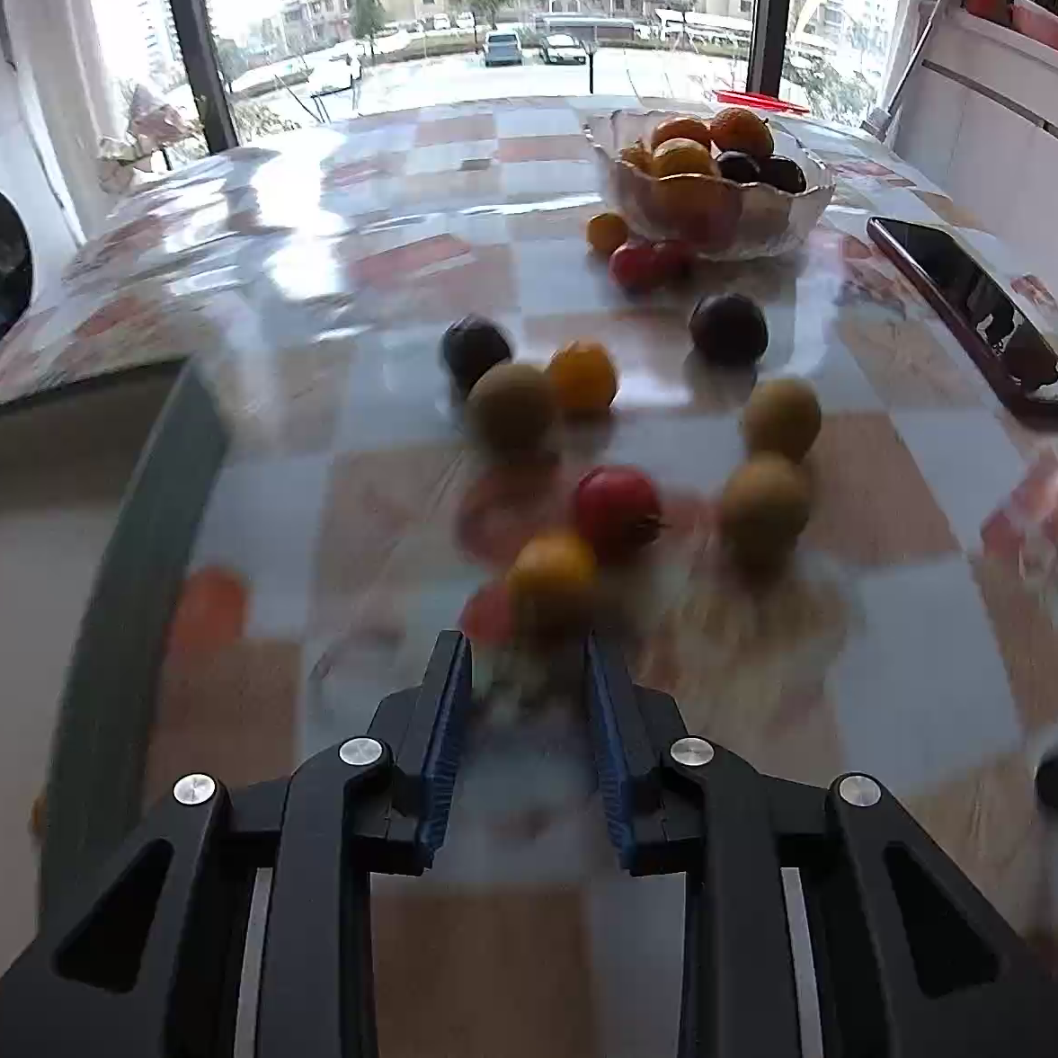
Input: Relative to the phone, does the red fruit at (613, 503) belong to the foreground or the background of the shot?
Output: The foreground
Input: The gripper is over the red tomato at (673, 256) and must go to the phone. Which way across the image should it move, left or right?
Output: Right
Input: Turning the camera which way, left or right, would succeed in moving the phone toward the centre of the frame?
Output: Right
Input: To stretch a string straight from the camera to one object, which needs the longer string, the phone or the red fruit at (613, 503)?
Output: The phone
